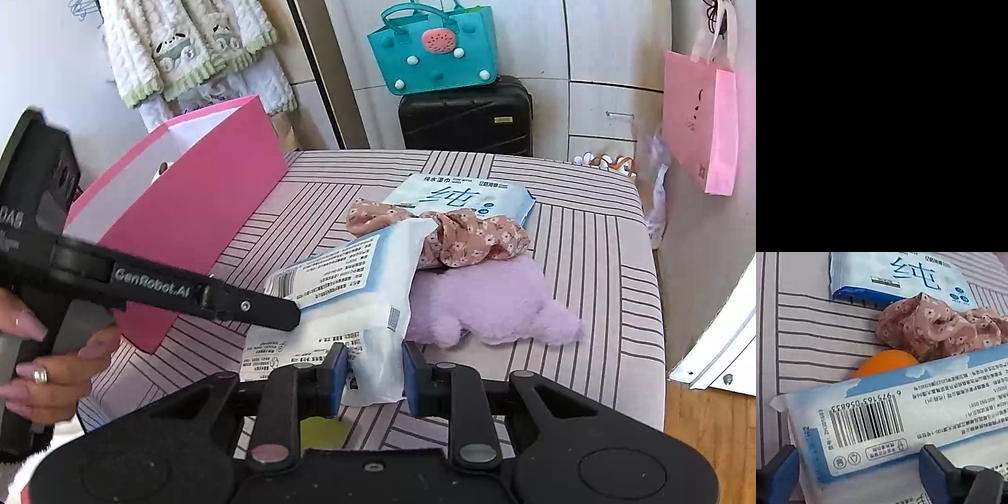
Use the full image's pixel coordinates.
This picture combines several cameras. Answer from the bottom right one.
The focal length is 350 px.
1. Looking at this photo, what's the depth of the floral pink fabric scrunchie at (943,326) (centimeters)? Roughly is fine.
19
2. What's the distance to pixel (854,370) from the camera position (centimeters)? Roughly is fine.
22
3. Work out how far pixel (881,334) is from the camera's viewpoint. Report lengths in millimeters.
232
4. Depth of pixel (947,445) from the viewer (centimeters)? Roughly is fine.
16
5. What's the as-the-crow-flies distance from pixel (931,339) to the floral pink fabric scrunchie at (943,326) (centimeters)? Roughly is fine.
1
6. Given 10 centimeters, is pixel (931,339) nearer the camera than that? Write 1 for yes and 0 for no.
0
